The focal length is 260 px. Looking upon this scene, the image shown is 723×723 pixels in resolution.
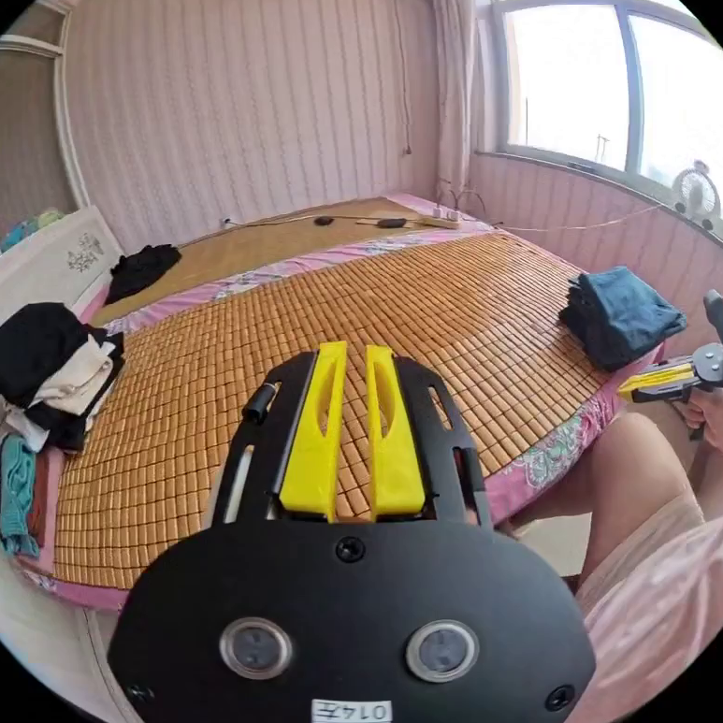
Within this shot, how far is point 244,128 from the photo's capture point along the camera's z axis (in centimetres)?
110.1

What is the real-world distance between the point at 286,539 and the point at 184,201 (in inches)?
75.95

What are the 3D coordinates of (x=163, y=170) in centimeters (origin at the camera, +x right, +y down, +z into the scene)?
(-121.7, -113.2, 105.3)

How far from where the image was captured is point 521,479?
1.201 feet

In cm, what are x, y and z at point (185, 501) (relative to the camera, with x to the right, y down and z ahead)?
(-31.1, 25.4, 37.2)

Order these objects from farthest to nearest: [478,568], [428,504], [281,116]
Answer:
[281,116]
[428,504]
[478,568]

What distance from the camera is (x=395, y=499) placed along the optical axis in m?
0.064

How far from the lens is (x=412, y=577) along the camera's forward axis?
1.70 inches

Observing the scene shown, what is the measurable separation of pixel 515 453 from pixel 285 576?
0.463 m

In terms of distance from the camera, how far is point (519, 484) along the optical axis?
36.3 centimetres

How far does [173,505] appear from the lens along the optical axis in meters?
0.365

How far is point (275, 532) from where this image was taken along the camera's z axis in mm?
51

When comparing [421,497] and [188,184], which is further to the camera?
[188,184]

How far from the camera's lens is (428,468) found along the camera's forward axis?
71 millimetres

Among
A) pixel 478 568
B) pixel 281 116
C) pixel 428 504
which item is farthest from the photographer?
pixel 281 116

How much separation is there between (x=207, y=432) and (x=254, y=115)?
5.728 ft

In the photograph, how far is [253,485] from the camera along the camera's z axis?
0.064 metres

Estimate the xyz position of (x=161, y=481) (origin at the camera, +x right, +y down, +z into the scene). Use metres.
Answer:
(-0.385, 0.238, 0.396)

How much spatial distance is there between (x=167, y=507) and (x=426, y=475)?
1.724 feet

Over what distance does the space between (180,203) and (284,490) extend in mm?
1921

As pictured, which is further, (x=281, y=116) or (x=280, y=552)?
(x=281, y=116)

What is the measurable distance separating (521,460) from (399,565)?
17.57 inches

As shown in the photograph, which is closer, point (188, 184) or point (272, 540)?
point (272, 540)
